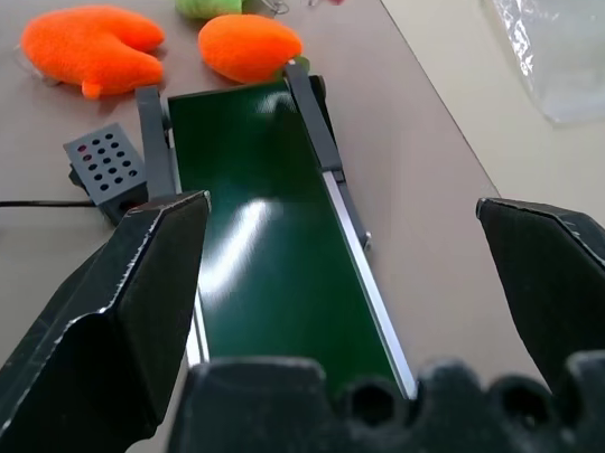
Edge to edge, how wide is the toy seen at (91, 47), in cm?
8.4
